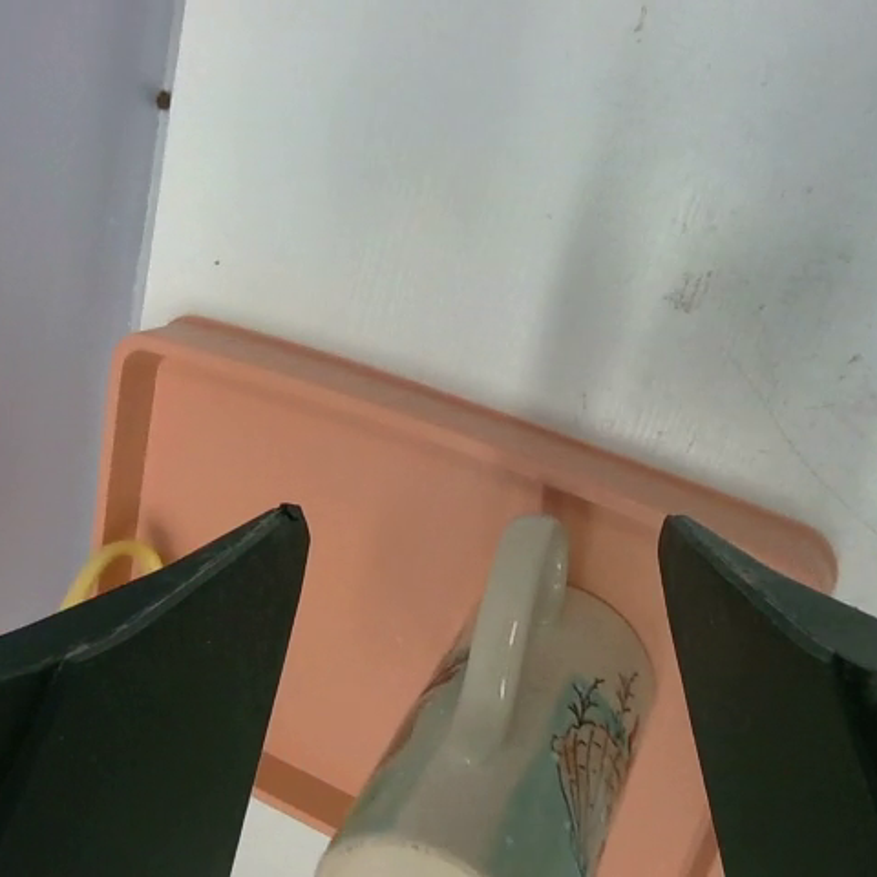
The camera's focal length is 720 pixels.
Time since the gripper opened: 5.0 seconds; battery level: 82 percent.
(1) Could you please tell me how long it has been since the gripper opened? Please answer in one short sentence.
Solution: It has been 5.0 seconds since the gripper opened.
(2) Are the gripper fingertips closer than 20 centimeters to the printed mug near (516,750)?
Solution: Yes
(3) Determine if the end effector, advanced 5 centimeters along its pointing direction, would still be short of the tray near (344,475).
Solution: Yes
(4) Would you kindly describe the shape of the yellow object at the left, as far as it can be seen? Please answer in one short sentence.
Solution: The visible part of it is curved like an arch.
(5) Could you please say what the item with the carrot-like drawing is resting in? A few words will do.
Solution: In the orange-pink tray
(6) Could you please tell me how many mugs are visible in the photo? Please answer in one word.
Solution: One
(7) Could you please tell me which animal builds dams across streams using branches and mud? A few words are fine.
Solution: The beaver
